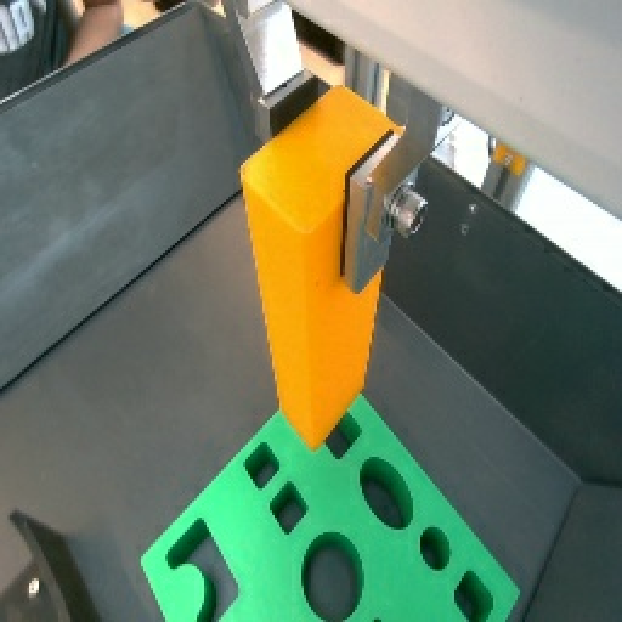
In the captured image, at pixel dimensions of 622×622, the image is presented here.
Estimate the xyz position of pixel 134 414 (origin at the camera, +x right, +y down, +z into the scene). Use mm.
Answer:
(-196, 90, 438)

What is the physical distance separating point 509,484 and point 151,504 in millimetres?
378

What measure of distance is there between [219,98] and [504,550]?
22.34 inches

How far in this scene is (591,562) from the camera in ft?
1.10

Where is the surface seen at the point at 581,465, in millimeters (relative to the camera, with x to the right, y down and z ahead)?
(293, 122, 396)

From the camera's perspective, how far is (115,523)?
387mm

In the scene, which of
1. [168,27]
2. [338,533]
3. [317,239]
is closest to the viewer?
[317,239]

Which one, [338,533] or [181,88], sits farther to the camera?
[181,88]

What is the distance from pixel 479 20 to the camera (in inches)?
2.62

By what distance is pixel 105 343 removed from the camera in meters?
0.48

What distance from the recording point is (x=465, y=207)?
0.39 m

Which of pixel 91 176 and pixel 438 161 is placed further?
pixel 91 176

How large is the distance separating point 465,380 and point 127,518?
39.4cm

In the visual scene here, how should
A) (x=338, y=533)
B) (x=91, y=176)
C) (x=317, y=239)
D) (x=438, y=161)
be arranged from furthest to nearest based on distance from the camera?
(x=91, y=176), (x=438, y=161), (x=338, y=533), (x=317, y=239)

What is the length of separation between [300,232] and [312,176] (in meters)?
0.02

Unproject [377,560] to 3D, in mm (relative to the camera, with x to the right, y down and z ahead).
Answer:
(64, 162, 325)

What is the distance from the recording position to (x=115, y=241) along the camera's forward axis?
50.5cm

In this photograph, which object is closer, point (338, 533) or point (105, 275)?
point (338, 533)

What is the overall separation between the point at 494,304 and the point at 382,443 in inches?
6.58

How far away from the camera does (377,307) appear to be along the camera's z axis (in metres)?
0.50

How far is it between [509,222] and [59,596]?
472mm

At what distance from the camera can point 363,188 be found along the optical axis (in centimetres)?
10.9

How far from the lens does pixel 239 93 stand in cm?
56.9
